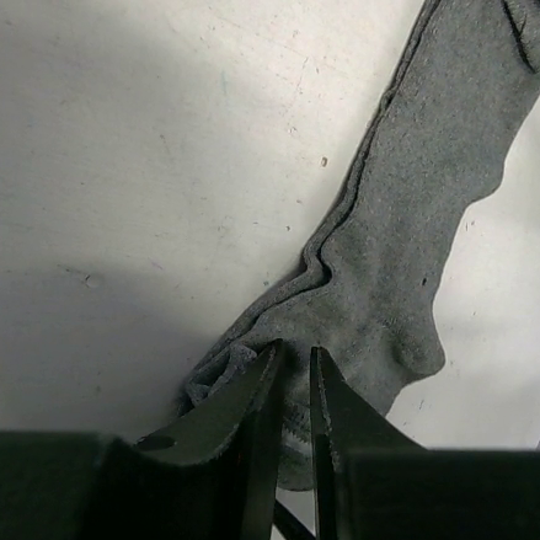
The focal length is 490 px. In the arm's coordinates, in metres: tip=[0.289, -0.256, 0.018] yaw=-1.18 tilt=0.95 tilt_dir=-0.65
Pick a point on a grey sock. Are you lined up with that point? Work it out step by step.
Grey sock: at (480, 58)
Going straight down, the gripper lands at: (267, 343)
Error right in the image ≈ 0.089 m
Error up in the image ≈ 0.083 m
Image right, in the arm's axes = (cos(yaw), sin(yaw)) = (cos(-1.18), sin(-1.18)) = (0.381, -0.925)
Image up, in the arm's axes = (-sin(yaw), cos(yaw)) = (0.925, 0.381)
Move = error right × image right + error up × image up = 0.089 × (0.381, -0.925) + 0.083 × (0.925, 0.381) = (0.111, -0.051) m
Target = tip + move = (0.289, -0.256) + (0.111, -0.051) = (0.400, -0.307) m
Distance to move = √(0.111² + (-0.051)²) = 0.122 m
Lined up (within 0.02 m)? 0.122 ≥ 0.02, so no
